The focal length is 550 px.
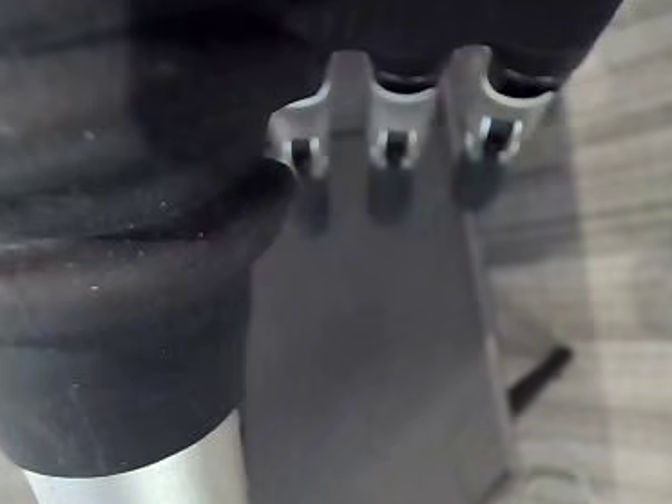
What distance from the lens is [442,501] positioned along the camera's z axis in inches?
17.50

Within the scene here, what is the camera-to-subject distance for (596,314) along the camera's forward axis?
0.662 metres

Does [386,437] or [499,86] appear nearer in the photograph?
[499,86]

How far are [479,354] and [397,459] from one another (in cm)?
13.7

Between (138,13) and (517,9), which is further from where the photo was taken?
(517,9)

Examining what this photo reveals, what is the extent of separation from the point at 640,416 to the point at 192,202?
0.752 meters

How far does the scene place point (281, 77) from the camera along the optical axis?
0.171 ft

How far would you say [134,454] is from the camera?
0.058m

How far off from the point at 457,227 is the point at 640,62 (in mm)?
287

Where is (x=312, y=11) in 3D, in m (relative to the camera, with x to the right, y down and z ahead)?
(-0.002, -0.023, 0.054)

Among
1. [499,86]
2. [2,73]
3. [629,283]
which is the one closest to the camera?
[2,73]

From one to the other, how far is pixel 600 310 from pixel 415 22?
67.6cm

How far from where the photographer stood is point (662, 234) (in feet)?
1.939

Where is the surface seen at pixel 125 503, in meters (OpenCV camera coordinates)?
(-0.024, 0.028, 0.060)

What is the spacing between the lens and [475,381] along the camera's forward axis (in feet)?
1.591

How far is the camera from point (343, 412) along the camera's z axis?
372 mm

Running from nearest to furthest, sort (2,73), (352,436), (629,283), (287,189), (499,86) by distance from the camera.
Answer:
(2,73) → (287,189) → (499,86) → (352,436) → (629,283)

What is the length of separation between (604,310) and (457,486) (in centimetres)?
32.6

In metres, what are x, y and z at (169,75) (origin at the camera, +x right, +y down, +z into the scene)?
(-0.013, -0.013, 0.043)

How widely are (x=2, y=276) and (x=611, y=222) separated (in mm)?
676

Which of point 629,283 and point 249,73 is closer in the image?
point 249,73

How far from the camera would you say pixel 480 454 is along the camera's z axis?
1.601ft

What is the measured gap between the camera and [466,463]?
470 millimetres
